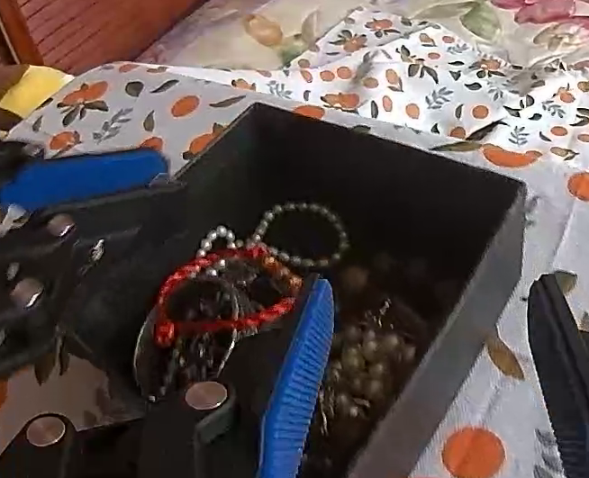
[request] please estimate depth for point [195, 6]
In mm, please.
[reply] roughly 1105 mm
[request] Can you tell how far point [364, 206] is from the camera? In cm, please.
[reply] roughly 23 cm
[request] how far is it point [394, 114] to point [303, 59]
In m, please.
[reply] roughly 0.25 m
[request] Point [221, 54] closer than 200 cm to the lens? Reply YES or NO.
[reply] YES
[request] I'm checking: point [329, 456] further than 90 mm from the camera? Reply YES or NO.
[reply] YES
